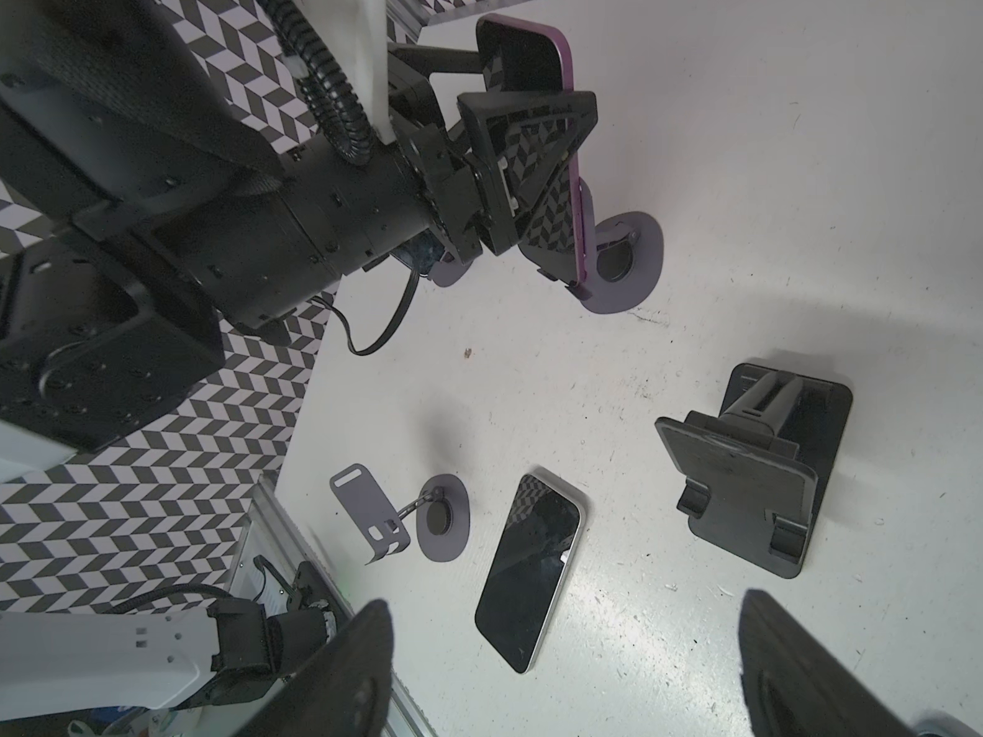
In the real world, how long is the black stand at <754, 457>, in cm? Just the number.
Answer: 11.0
need distance the phone at <543, 525> to the black stand at <754, 457>
Measure in cm. Just the number.
Answer: 21.8
How long is the phone, in cm? Just the number.
Answer: 15.0
